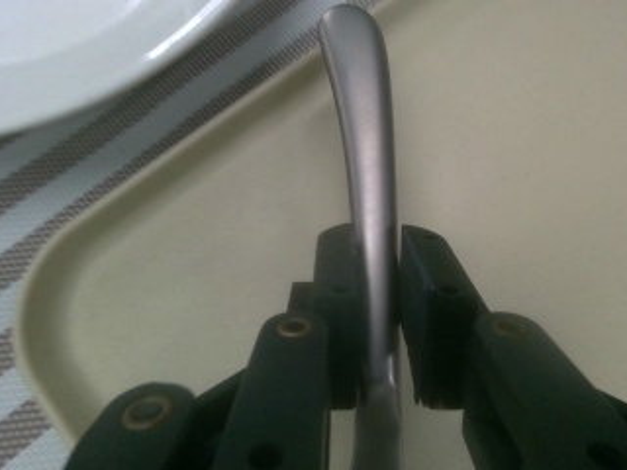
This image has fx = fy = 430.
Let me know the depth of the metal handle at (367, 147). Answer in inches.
Depth: 3.9 in.
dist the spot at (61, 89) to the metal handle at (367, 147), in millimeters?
Somewhere around 91 mm.
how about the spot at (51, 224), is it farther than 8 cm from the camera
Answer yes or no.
yes
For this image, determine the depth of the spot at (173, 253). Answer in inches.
Estimated at 5.6 in.
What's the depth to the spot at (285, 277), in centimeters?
It's roughly 14.0 cm from the lens.
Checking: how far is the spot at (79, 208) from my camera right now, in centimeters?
About 14.9 cm.
